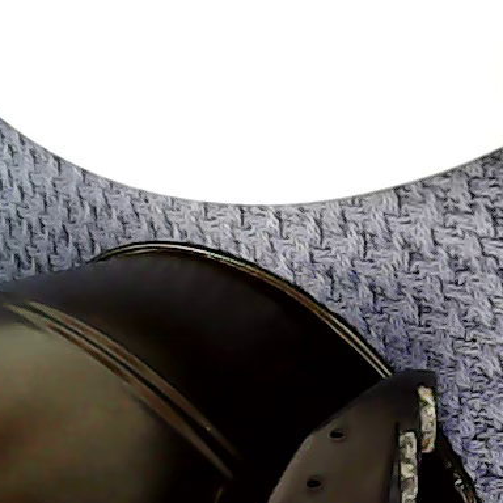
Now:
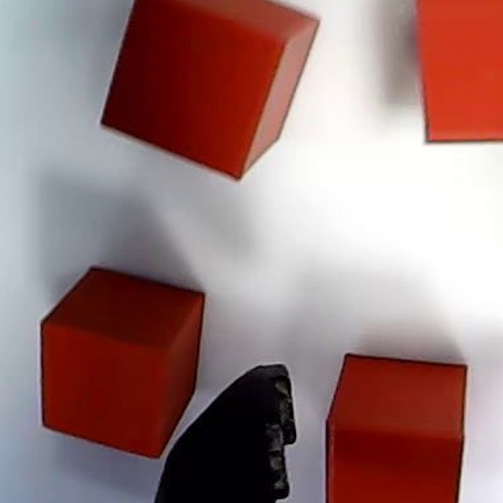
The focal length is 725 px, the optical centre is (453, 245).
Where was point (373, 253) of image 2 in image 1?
out of view
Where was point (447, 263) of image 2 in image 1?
out of view
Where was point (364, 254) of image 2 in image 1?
out of view
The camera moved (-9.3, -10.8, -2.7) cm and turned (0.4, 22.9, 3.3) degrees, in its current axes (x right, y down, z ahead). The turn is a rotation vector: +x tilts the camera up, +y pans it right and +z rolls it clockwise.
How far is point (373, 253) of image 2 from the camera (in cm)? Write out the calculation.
Same point in image 1: out of view, so can't triangulate
Depth by eye ≈ 11.3 cm
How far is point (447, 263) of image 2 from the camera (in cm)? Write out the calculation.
Same point in image 1: out of view, so can't triangulate
Depth by eye ≈ 11.3 cm
